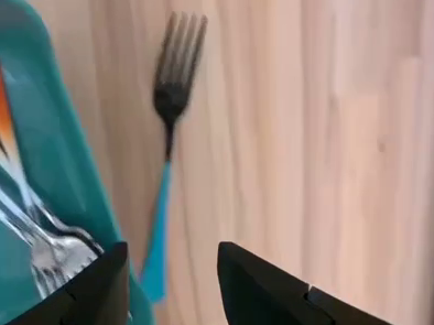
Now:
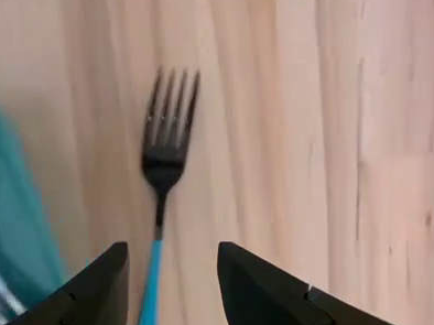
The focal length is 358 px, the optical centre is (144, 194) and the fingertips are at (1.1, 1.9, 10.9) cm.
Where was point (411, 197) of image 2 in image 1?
[370, 127]
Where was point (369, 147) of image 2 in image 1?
[338, 84]
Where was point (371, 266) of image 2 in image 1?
[337, 186]
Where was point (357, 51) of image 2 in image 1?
[333, 4]
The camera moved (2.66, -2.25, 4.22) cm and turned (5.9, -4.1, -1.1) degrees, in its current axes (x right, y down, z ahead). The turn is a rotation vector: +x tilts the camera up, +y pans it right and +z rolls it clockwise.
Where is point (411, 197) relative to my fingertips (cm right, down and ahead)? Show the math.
Match in image 1: (370, 127)
Lens distortion: small
Corrected for the turn = (370, 127) rotated by (-5.9, 4.1, 1.1) degrees = (405, 167)
Shift in y = 167 - 197 = -30 px
Pixels from centre = 167 - 194 = -27 px
Depth = (focal length * move down - pixels from centre * move ahead) / shift = (358 * (-2.25) - (-27) * 4.22) / (-30) = (-805.5 - (-113.94)) / (-30) = -691.56 / (-30) = 23.1 cm
Right of the camera ≈ 17.4 cm
Down from the camera ≈ 0.2 cm
Offset = (right, down, depth) - fingertips = (17.4, 0.2, 23.1) - (1.1, 1.9, 10.9) = (16.3, -1.7, 12.2) cm
Would closing now pinch that exact spot? no
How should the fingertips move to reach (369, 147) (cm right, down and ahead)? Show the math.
Match in image 1: (338, 84)
Lens distortion: small
Corrected for the turn = (338, 84) rotated by (-5.9, 4.1, 1.1) degrees = (369, 124)
Shift in y = 124 - 147 = -23 px
Pixels from centre = 124 - 194 = -70 px
Depth = (focal length * move down - pixels from centre * move ahead) / shift = (358 * (-2.25) - (-70) * 4.22) / (-23) = (-805.5 - (-295.4)) / (-23) = -510.1 / (-23) = 22.2 cm
Right of the camera ≈ 14.1 cm
Down from the camera ≈ -3.0 cm
Offset = (right, down, depth) - fingertips = (14.1, -3.0, 22.2) - (1.1, 1.9, 10.9) = (13.0, -4.9, 11.3) cm
Would closing now pinch that exact spot? no
